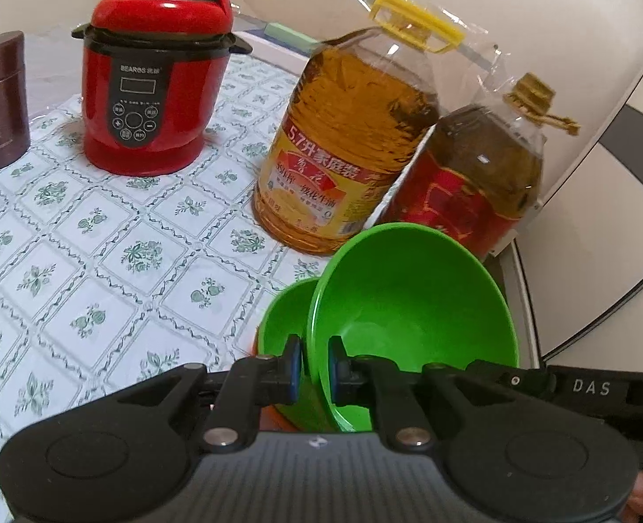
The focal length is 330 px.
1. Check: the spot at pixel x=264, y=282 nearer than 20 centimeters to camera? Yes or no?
no
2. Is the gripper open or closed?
It is partly open.
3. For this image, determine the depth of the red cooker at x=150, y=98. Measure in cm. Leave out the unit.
31.9
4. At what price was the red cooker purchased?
The purchase price of the red cooker cannot be determined from the photo.
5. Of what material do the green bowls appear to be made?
The green bowls appear to be made of plastic.
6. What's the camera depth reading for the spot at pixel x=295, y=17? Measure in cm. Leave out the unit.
129.6
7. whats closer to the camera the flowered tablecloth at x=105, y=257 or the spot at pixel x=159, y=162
flowered tablecloth at x=105, y=257
